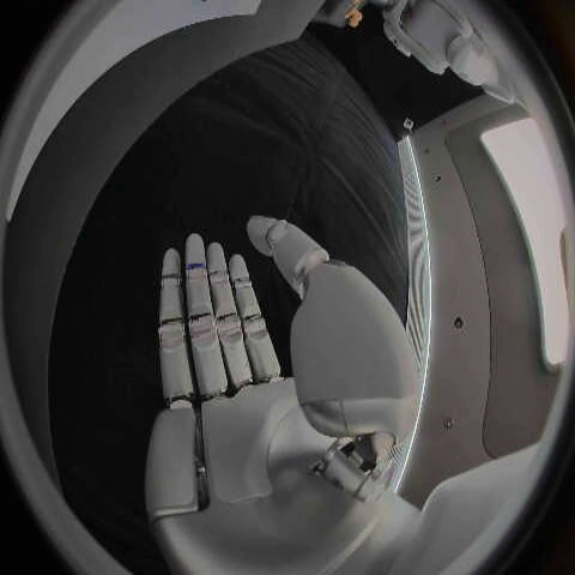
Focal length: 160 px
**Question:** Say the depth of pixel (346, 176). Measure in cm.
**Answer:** 96.4 cm.

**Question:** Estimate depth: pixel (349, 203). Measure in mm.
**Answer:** 942 mm.

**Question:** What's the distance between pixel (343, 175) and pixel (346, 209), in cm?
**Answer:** 21.0 cm.

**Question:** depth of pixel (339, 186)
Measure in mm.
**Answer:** 902 mm.

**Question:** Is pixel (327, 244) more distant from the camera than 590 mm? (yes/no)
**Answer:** Yes.

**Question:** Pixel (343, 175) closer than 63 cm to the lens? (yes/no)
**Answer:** No.

